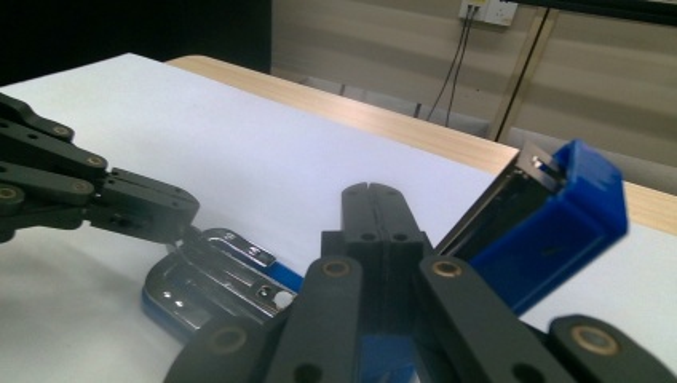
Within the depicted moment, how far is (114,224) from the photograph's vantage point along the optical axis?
147 mm

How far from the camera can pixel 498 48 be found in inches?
46.94

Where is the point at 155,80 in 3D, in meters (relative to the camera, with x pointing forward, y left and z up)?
(0.389, 0.205, 0.124)

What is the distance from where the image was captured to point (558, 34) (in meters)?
1.104

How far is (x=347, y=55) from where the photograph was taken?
4.650 feet

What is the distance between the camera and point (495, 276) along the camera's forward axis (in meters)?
0.076

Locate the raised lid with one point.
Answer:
(551, 229)

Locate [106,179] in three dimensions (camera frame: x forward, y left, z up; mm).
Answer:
(148, 100, 5)

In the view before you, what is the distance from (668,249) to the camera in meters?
0.226

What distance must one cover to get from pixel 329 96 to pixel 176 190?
302mm

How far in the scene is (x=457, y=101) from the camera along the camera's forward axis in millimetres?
1346

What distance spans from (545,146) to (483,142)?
44.43 inches

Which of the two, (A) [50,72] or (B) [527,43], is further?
(B) [527,43]

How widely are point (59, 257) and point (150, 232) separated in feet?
0.265

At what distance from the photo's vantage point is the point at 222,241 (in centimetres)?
18.5

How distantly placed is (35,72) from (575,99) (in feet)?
4.888

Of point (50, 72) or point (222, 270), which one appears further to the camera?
point (50, 72)

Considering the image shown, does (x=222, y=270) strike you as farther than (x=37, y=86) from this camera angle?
No
